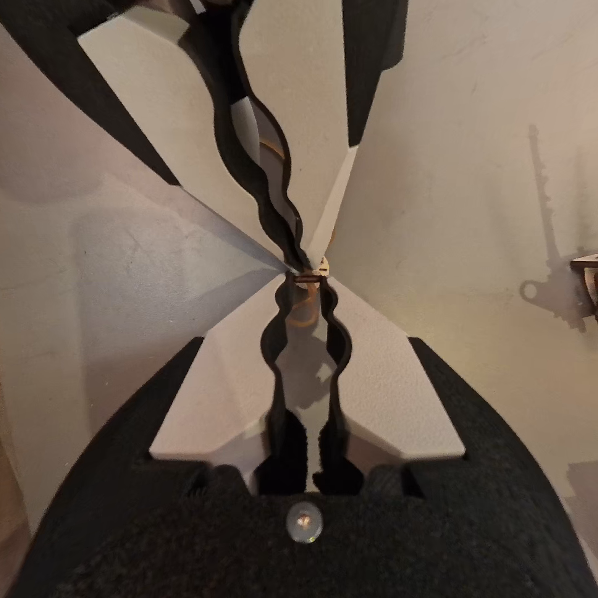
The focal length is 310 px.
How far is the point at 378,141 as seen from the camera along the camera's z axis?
169 millimetres

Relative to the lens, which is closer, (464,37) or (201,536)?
(201,536)

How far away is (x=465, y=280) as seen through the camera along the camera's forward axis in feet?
0.554

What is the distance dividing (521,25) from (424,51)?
0.059 meters

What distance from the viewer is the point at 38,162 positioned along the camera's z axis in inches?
6.33

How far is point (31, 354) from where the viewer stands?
157mm

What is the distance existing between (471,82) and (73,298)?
0.242 metres

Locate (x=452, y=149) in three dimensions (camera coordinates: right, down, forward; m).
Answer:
(0.086, -0.082, 0.171)

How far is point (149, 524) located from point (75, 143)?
0.183 meters

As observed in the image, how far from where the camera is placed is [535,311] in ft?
0.556

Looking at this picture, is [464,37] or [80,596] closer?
[80,596]

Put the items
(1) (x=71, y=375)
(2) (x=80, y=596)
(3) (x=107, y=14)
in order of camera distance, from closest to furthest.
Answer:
(2) (x=80, y=596), (3) (x=107, y=14), (1) (x=71, y=375)

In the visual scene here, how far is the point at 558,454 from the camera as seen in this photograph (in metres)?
0.167

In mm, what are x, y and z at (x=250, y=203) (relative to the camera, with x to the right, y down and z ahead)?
(-17, -33, 111)

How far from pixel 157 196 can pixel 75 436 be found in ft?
0.420

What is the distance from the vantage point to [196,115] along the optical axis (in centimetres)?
8.9

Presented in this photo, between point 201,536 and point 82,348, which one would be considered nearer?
point 201,536

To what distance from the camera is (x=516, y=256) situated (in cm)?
17.0

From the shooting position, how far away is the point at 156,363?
0.160 metres

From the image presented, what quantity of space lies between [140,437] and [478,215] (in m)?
0.186

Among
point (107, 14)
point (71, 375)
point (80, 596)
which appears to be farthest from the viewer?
point (71, 375)

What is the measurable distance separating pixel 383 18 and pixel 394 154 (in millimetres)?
105

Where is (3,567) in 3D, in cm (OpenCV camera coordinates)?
(-19.4, 17.7, 20.3)
